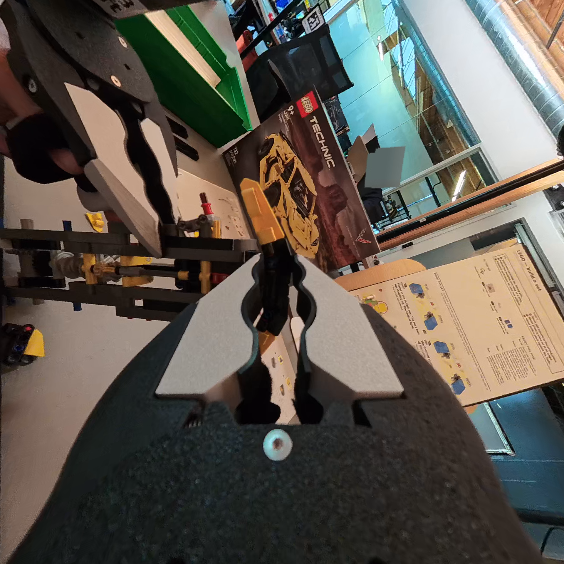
> distance from camera to the point at (562, 234)?
A: 451 cm B: 108 cm C: 280 cm D: 174 cm
C: 280 cm
> Could you figure out which of the point at (537, 25) and the point at (131, 326) is farther away?
A: the point at (131, 326) B: the point at (537, 25)
B: the point at (537, 25)
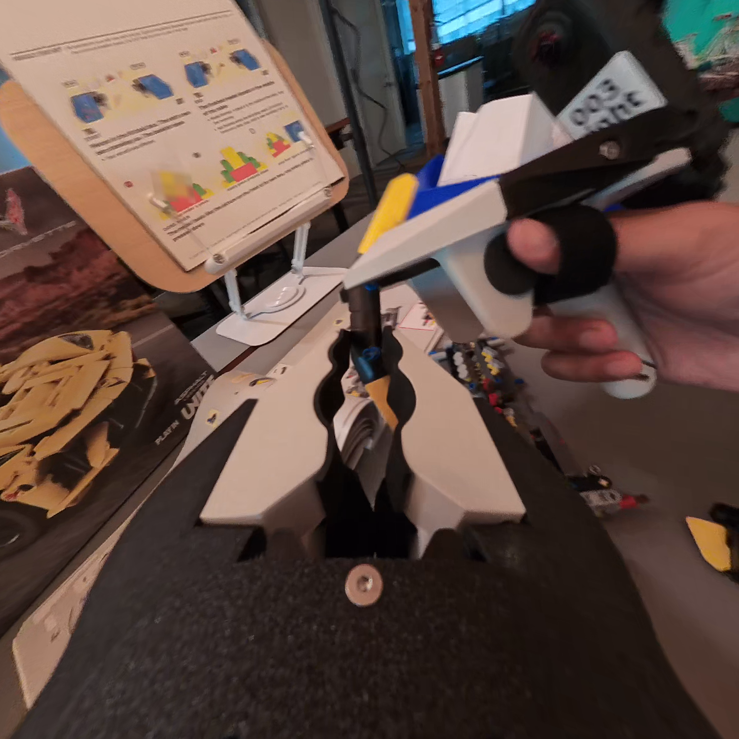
> distance from camera to the point at (335, 79)?
A: 1084 cm B: 667 cm C: 410 cm
C: 410 cm
> Could you figure out which of the point at (126, 456) and the point at (45, 433) is farther away?
A: the point at (45, 433) B: the point at (126, 456)
B: the point at (126, 456)
